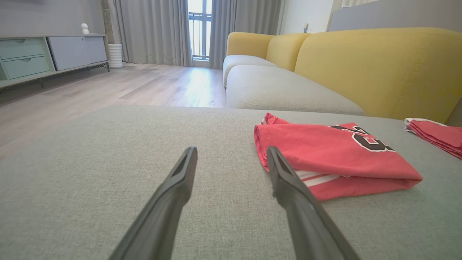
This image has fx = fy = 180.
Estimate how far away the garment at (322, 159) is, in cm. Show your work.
Actual size ≈ 21.9 cm
Edges: (257, 152), (416, 170)
Apparent size = sqrt((416 - 257)^2 + (170 - 152)^2) = 160 px
Depth = focal length * actual size / apparent size = 180 * 21.9 / 160 = 24.6 cm
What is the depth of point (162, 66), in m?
3.311
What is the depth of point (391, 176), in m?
0.223
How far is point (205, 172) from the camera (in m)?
0.242
